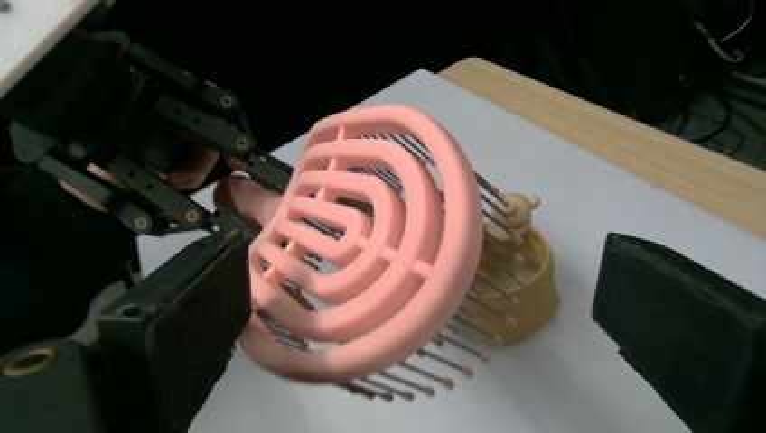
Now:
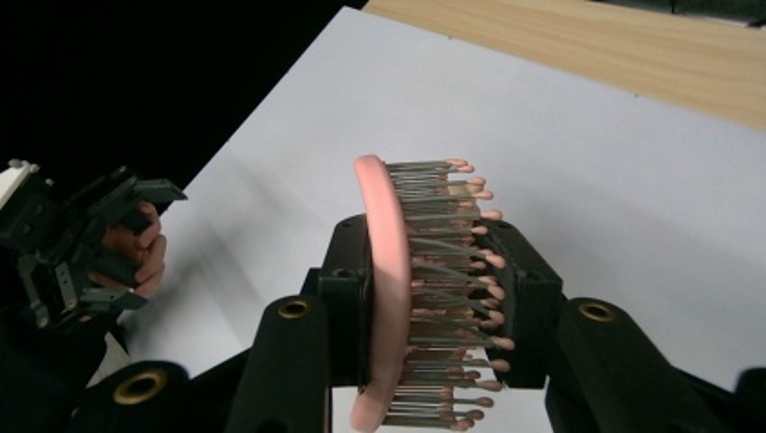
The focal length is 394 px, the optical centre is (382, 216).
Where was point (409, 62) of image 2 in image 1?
[471, 120]
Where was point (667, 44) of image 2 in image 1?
[681, 160]
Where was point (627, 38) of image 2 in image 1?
[651, 149]
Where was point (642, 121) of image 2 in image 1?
[657, 205]
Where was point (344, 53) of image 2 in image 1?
[414, 101]
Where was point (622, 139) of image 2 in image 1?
[639, 214]
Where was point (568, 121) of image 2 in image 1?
[597, 192]
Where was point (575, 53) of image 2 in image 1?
[608, 149]
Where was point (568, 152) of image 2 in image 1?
[594, 214]
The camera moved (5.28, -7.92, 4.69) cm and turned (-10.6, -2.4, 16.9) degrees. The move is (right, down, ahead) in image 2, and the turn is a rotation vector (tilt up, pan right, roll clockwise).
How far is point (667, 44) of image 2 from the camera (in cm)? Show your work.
Same point in image 1: (681, 160)
Lens distortion: small
Corrected for the turn = (681, 160) rotated by (10.6, 2.4, -16.9) degrees = (686, -18)
Shift in y = -18 - 44 = -62 px
Pixels from centre = -18 - 216 = -234 px
Depth = (focal length · move down - pixels from centre · move ahead) / shift = (394 · (-7.92) - (-234) · 4.69) / (-62) = (-3120.48 - (-1097.46)) / (-62) = -2023.02 / (-62) = 32.6 cm
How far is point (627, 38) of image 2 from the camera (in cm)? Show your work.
Same point in image 1: (651, 149)
Lens distortion: small
Corrected for the turn = (651, 149) rotated by (10.6, 2.4, -16.9) degrees = (650, -20)
Shift in y = -20 - 38 = -58 px
Pixels from centre = -20 - 216 = -236 px
Depth = (focal length · move down - pixels from centre · move ahead) / shift = (394 · (-7.92) - (-236) · 4.69) / (-58) = (-3120.48 - (-1106.84)) / (-58) = -2013.64 / (-58) = 34.7 cm
